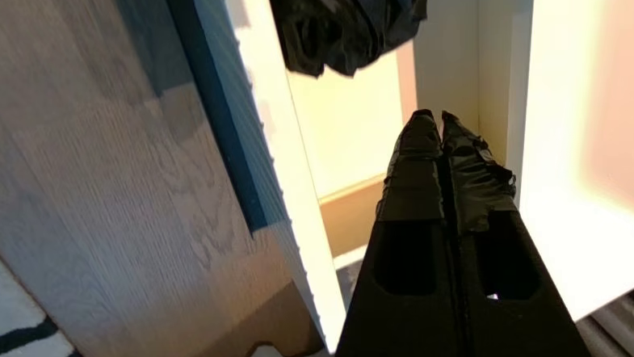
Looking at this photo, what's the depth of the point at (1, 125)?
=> 62.1 centimeters
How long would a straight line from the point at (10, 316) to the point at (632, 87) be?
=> 77.8 centimeters
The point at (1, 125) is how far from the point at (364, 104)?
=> 43.3 centimeters
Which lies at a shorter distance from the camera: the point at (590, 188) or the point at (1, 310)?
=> The point at (590, 188)
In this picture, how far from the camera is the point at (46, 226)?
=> 69.9 centimeters
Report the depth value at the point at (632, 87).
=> 33.3 centimeters
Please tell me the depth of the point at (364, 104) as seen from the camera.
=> 42.0 centimeters
